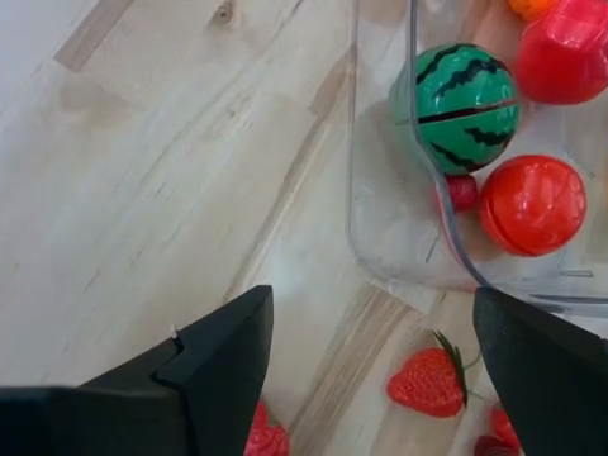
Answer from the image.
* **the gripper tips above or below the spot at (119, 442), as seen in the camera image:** above
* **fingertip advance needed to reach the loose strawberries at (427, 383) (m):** 0.063
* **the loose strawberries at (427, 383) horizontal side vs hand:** right
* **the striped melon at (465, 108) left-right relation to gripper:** right
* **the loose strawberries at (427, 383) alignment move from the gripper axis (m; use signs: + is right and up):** [0.032, -0.079]
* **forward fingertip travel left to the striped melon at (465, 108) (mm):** 93
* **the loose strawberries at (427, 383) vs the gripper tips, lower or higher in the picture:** lower
